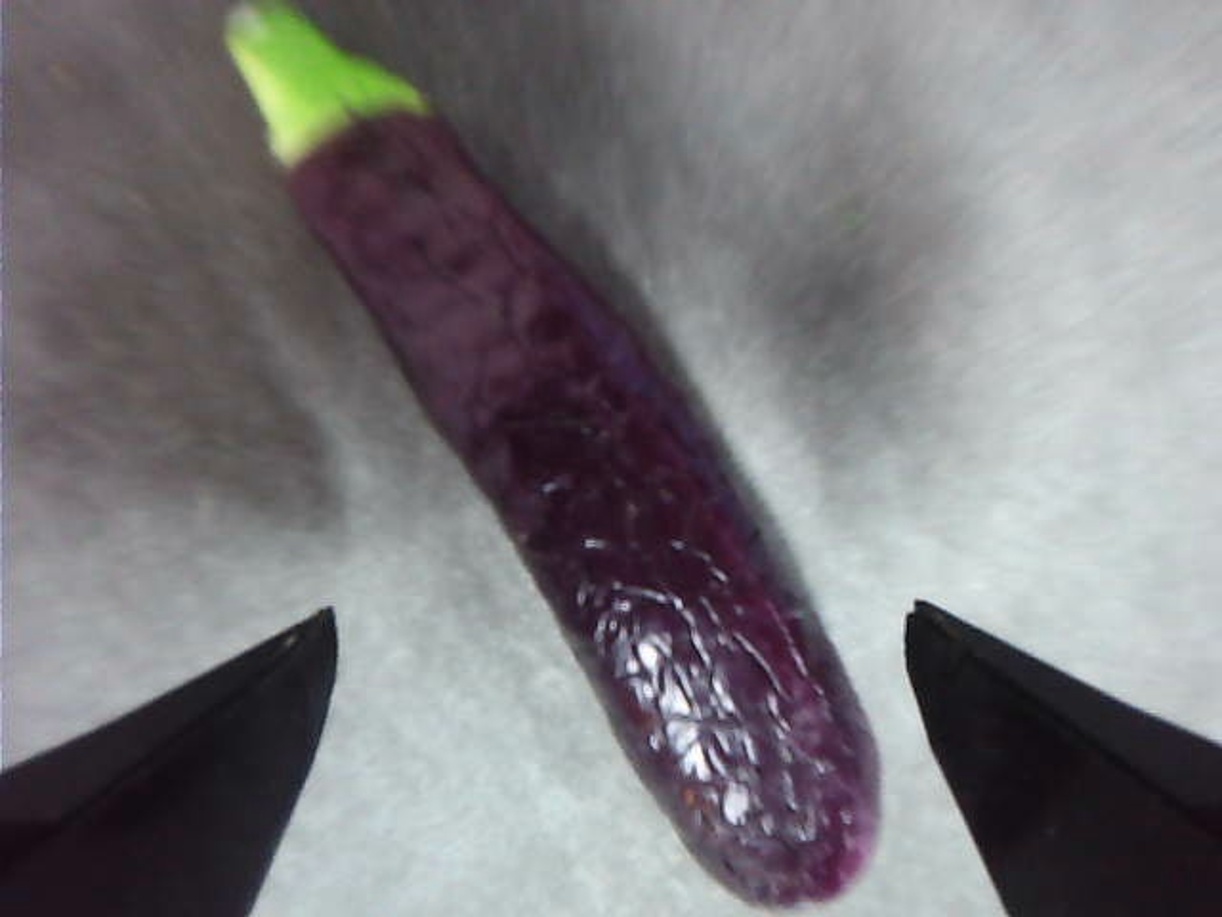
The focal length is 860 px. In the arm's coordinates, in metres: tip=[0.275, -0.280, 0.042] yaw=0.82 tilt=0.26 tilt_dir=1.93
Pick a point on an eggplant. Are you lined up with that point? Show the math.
Eggplant: pixel (611, 556)
Where the gripper would land: (624, 634)
Gap right in the picture ≈ -0.003 m
Gap up in the picture ≈ 0.014 m
Picture right, in the arm's axes = (cos(yaw), sin(yaw)) = (cos(0.82), sin(0.82)) = (0.682, 0.731)
Picture up, in the arm's axes = (-sin(yaw), cos(yaw)) = (-0.731, 0.682)
Move = gap right × picture right + gap up × picture up = -0.003 × (0.682, 0.731) + 0.014 × (-0.731, 0.682) = (-0.012, 0.007) m
Goal = tip + move = (0.275, -0.280) + (-0.012, 0.007) = (0.263, -0.273) m
Length of the move = √((-0.012)² + 0.007²) = 0.014 m
Lined up (within 0.02 m)? 0.014 < 0.02, so yes
